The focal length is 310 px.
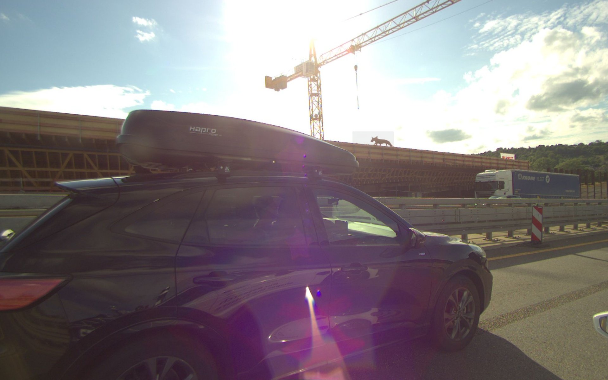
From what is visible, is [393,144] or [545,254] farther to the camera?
[393,144]

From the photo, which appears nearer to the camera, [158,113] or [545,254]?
[158,113]

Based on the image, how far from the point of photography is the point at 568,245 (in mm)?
9027

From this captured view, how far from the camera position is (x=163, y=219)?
209cm

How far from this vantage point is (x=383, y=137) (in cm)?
2980

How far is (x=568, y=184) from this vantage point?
36480 mm

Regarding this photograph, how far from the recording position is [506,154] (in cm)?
4124

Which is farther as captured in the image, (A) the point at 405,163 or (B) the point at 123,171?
(A) the point at 405,163

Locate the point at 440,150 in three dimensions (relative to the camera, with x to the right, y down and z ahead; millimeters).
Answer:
(14681, -4345, 34051)

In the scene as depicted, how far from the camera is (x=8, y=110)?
52.7 ft

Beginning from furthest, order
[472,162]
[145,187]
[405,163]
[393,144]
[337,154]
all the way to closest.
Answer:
[472,162], [405,163], [393,144], [337,154], [145,187]

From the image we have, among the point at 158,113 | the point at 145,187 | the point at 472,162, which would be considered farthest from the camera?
the point at 472,162

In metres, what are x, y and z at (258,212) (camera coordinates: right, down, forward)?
(-0.34, 0.14, 2.26)

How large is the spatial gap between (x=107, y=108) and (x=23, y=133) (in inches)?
787

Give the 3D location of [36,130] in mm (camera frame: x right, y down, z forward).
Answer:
(-14351, -3149, 16591)

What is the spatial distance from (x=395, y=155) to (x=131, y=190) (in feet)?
100

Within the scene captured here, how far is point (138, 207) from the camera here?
1.80 m

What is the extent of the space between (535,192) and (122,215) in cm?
4008

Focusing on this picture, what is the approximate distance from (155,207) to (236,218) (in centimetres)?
110

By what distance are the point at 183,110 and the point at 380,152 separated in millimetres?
28627

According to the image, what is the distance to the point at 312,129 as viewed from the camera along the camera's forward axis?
5882cm

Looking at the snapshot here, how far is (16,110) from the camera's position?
53.2 ft

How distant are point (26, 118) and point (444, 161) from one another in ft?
115
